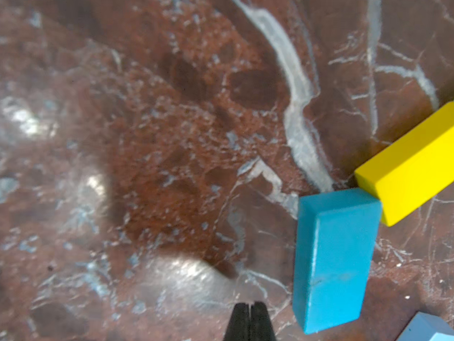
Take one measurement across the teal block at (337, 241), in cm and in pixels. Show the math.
Physical size: about 6.2 cm
Opposite edges: (331, 327), (342, 191)
Apparent size = sqrt((342 - 331)^2 + (327 - 191)^2) = 136 px
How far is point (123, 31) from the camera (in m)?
0.07
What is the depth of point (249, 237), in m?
0.10
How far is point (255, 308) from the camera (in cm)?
8.9
